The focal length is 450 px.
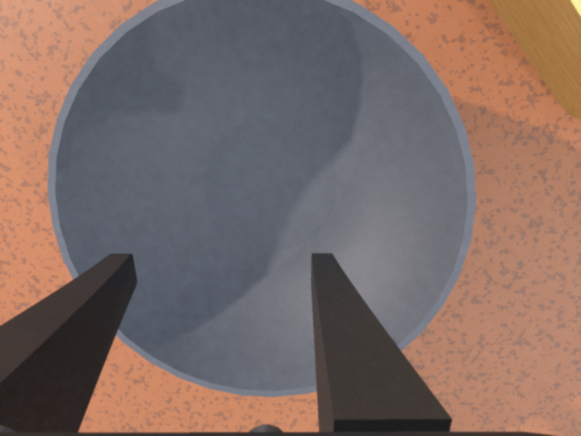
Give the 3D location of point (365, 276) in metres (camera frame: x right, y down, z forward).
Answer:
(0.035, 0.027, 0.211)

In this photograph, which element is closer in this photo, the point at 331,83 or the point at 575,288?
the point at 331,83

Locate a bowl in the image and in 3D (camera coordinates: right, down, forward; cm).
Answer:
[261, 181], at (-1.4, -1.8, 21.7)

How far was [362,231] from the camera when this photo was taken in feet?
0.705

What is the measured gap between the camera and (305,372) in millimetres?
197

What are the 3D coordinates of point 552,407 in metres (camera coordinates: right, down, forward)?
(0.142, 0.103, 0.245)

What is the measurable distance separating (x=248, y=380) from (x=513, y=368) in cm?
14.4

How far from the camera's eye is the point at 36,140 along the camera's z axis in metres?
0.222

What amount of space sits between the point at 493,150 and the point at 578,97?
39mm

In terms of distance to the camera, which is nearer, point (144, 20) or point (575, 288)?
point (144, 20)

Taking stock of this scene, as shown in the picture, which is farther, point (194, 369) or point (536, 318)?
point (536, 318)

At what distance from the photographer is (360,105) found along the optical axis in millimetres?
194

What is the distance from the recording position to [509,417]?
24.9 centimetres

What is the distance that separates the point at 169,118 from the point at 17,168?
0.292 feet

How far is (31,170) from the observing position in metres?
0.227

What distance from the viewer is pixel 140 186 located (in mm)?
207

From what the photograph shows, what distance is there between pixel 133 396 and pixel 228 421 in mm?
57

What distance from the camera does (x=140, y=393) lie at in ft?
0.852
